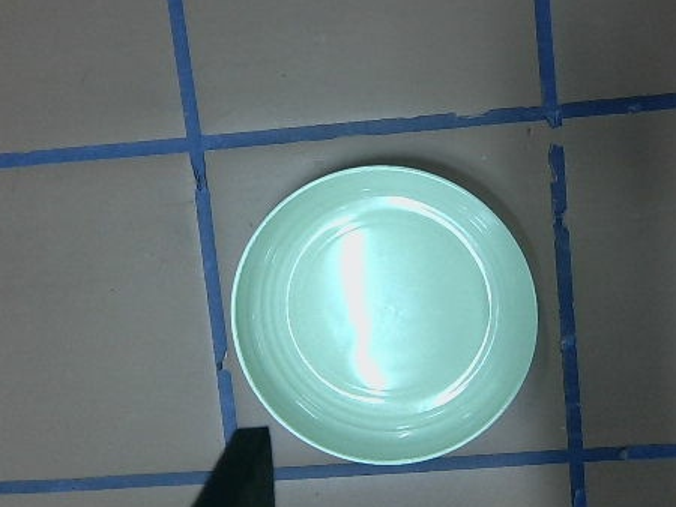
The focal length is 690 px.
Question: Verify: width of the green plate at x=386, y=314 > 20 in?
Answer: no

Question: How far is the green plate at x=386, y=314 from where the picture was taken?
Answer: approximately 48.0 cm

